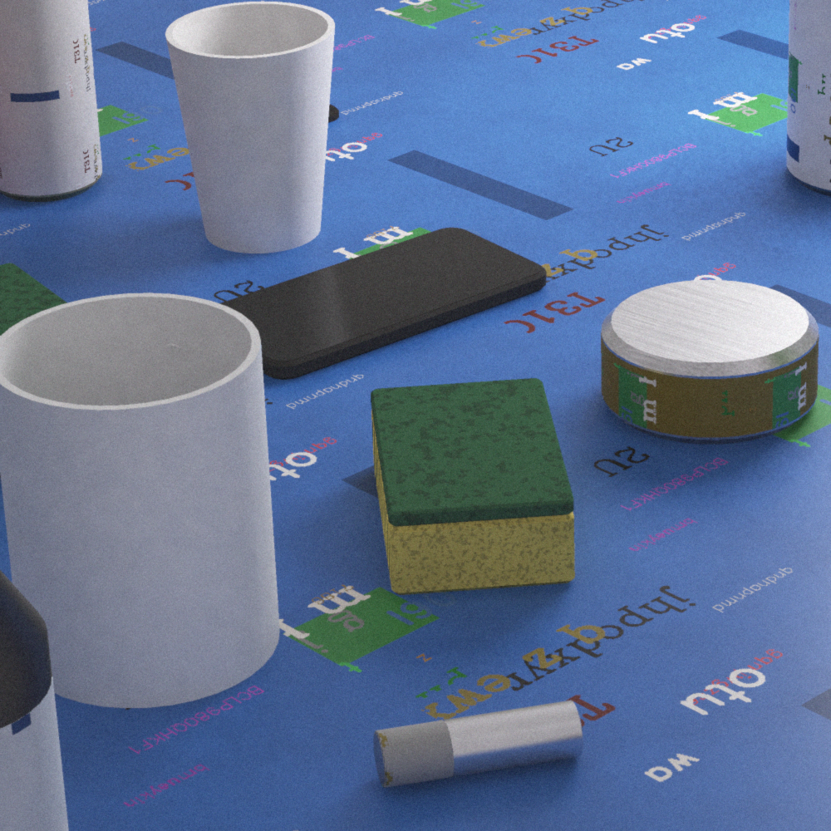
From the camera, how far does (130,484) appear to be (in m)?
0.981

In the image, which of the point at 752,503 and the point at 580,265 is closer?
the point at 752,503

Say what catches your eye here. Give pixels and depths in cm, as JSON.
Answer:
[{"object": "battery", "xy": [478, 743], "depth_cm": 96.5}, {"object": "cup", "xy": [255, 119], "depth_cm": 132.0}]

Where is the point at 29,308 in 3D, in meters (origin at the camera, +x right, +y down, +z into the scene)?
(-0.154, -0.043, 1.218)

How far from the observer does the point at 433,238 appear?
134.4cm

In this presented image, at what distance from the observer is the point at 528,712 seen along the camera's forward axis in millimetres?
973

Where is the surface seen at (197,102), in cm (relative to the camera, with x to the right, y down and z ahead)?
(-9.5, -13.6, 132.5)

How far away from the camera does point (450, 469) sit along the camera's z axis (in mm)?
1090

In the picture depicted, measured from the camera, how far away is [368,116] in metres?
1.503

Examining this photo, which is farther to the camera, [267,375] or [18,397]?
[267,375]

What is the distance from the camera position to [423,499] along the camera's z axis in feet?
3.512

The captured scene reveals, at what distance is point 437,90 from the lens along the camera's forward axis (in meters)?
1.533

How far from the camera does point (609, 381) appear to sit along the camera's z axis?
46.83 inches

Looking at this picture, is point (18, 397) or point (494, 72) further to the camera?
point (494, 72)

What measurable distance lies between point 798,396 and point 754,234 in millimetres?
192

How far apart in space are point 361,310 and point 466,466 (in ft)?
0.658

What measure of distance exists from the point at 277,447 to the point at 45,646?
0.334 metres

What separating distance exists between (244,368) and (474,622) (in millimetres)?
135
